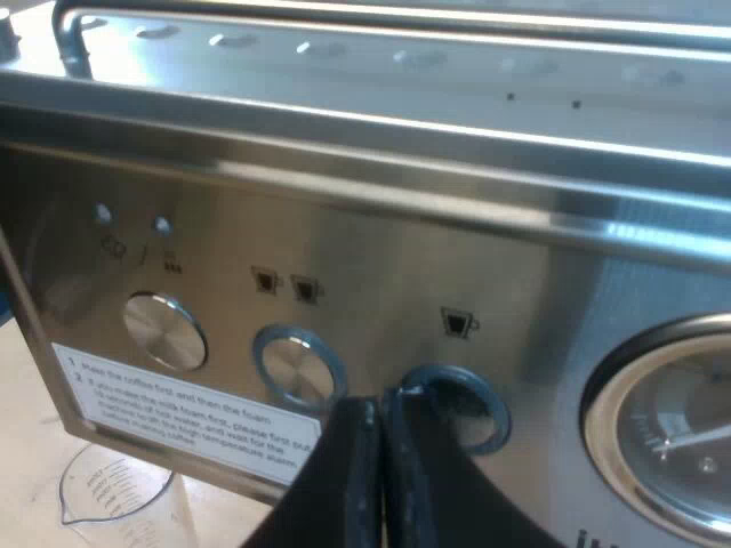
Looking at the spot at pixel [112, 509] and the spot at pixel [624, 268], what sits nearer the lens is the spot at pixel [624, 268].
From where the picture was taken, the spot at pixel [591, 356] is about 10.4 cm away.
From the lens, the spot at pixel [387, 303] is about 11.4 cm away.
In the real scene, the spot at pixel [387, 303] and the spot at pixel [619, 442] are separated by 4.3 cm, point to point.
The spot at pixel [521, 75] is at a depth of 10.2 cm.
